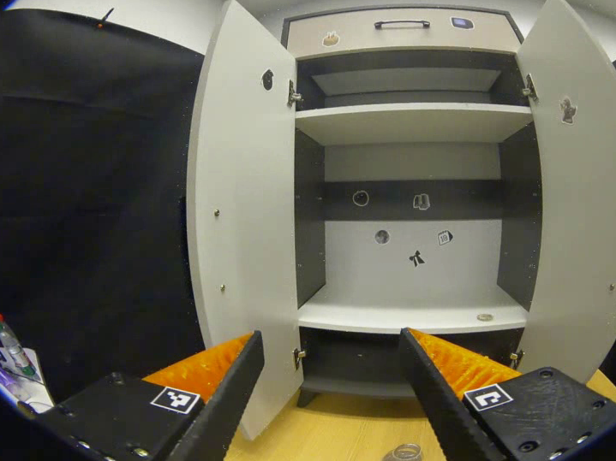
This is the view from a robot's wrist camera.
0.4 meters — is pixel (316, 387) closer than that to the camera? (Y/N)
N
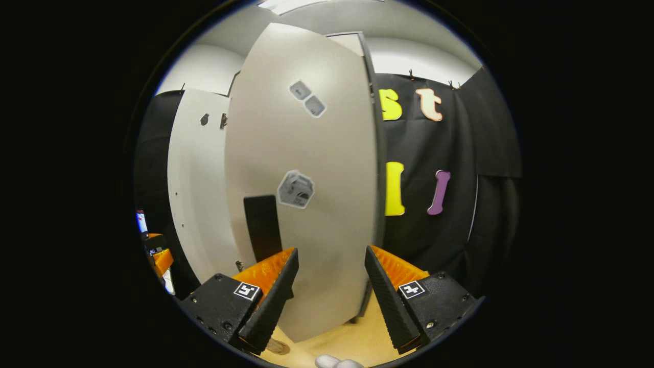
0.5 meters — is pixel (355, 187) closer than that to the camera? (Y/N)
Y
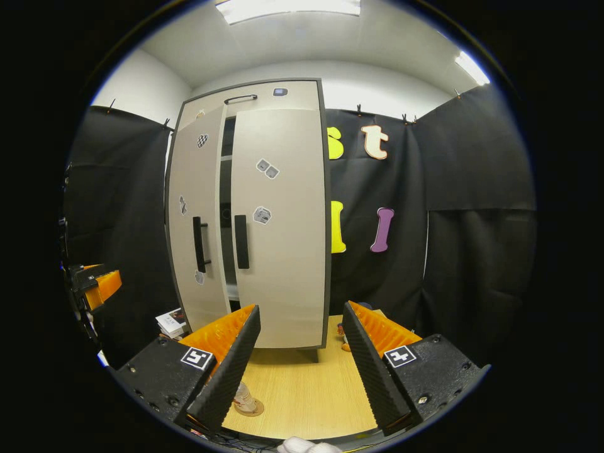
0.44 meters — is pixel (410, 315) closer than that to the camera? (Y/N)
N
